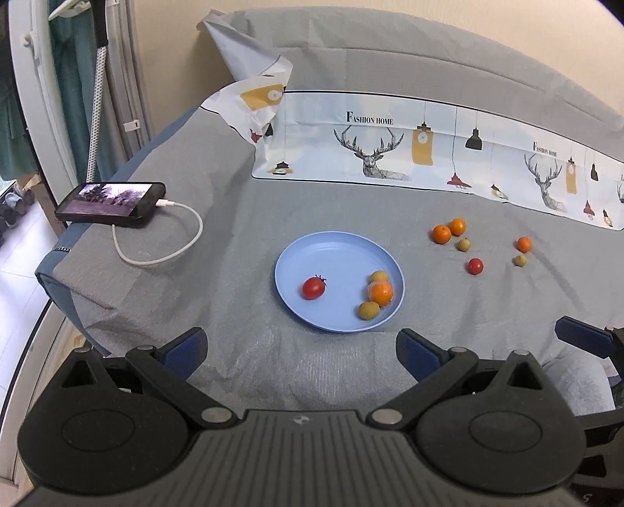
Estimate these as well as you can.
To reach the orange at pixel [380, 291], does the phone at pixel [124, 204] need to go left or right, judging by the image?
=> Right
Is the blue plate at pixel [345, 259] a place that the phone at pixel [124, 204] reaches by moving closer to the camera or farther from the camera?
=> Farther
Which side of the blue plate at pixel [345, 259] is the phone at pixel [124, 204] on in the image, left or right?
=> Left
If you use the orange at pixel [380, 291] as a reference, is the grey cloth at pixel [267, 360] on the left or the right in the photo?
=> Left
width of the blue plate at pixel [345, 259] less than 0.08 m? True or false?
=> False
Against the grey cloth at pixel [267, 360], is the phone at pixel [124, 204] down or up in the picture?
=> Up
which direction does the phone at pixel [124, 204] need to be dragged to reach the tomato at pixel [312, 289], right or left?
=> Right
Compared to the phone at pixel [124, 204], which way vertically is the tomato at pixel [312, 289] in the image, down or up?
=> Down
